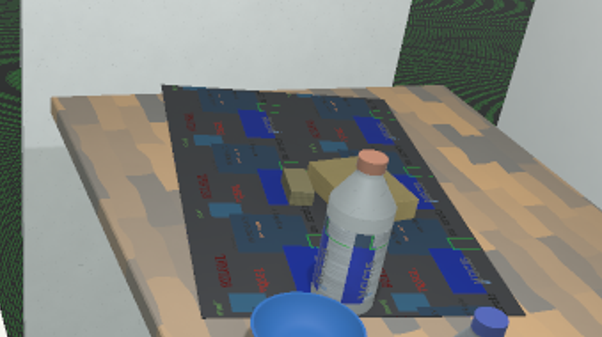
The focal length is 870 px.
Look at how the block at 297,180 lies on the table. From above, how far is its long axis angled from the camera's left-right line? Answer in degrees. about 79 degrees
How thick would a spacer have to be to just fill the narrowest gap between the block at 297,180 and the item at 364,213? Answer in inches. about 6 inches
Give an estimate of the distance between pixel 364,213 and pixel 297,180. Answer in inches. about 10 inches
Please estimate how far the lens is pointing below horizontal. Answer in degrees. about 28 degrees
